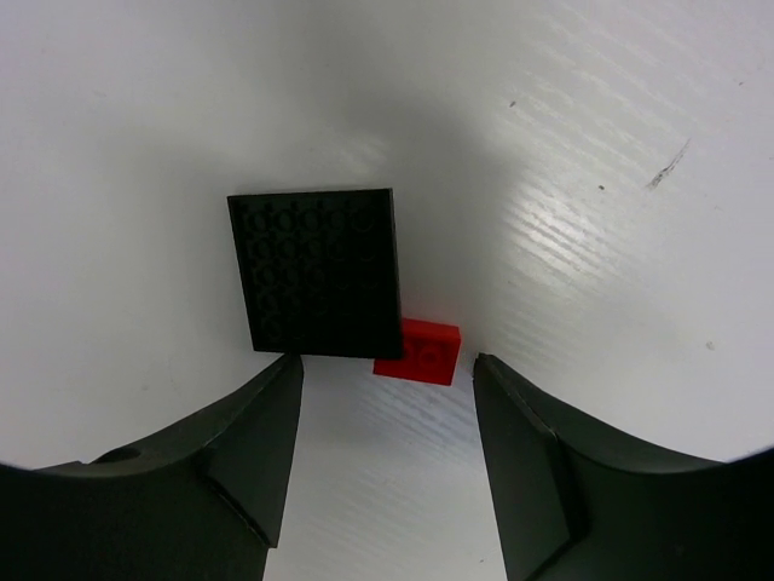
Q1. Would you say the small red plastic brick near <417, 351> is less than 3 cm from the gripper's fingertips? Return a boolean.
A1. True

